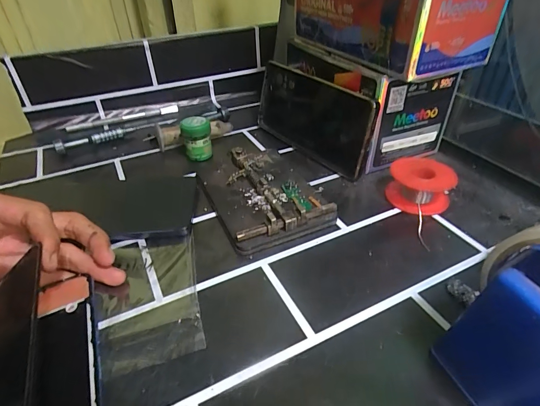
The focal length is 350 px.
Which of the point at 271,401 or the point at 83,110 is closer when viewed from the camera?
the point at 271,401

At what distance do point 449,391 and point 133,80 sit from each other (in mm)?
460

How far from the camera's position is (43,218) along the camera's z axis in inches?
8.60

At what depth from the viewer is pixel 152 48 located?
1.435 ft

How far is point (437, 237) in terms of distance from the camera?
0.901ft

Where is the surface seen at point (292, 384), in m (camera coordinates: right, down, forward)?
(0.012, 0.097, 0.188)

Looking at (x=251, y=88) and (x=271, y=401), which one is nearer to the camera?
(x=271, y=401)

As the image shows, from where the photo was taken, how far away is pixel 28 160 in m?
0.400

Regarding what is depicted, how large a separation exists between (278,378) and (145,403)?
71 millimetres

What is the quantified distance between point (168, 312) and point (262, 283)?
6.5cm

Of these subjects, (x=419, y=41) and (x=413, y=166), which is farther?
(x=413, y=166)

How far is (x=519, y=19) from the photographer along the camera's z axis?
287mm

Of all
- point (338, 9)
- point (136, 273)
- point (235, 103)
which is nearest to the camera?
point (136, 273)

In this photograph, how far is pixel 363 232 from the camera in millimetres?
283

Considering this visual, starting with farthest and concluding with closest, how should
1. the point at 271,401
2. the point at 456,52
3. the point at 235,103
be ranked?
the point at 235,103, the point at 456,52, the point at 271,401

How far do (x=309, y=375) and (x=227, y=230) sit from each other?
0.129 meters

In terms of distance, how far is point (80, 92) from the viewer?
1.425 ft

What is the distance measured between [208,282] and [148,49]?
13.09 inches

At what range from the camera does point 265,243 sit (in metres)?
0.267

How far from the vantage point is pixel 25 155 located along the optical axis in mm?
399

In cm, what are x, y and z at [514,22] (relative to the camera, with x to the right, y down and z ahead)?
(20.3, -15.0, 29.0)

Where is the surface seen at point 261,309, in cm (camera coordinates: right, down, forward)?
(-0.6, 6.9, 22.6)

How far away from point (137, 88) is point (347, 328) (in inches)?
15.71
